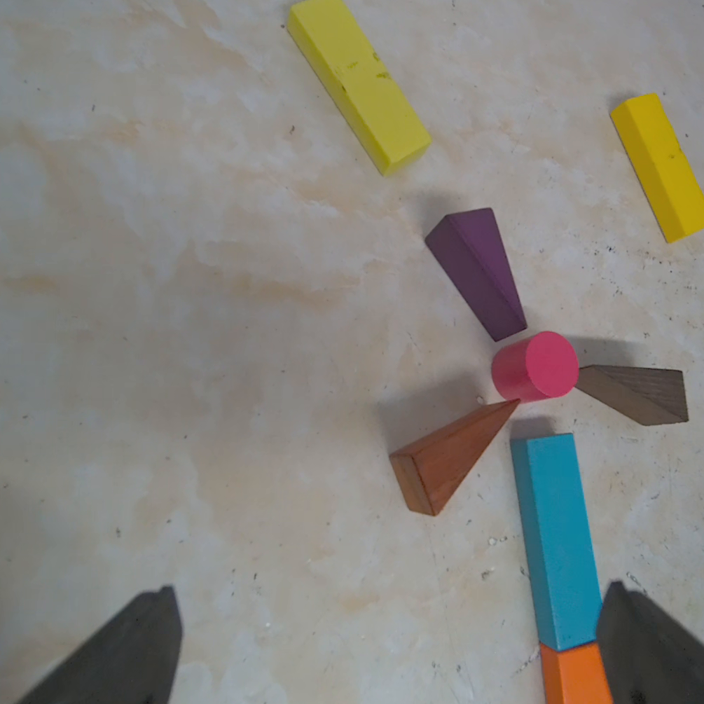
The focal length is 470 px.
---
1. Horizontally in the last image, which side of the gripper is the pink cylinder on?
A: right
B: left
A
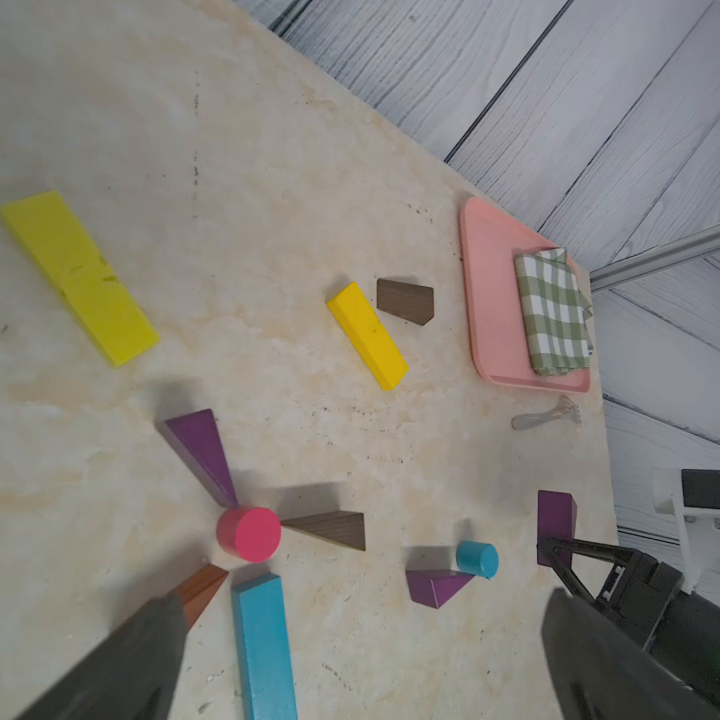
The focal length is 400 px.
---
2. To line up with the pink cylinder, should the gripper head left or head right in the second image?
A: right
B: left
B
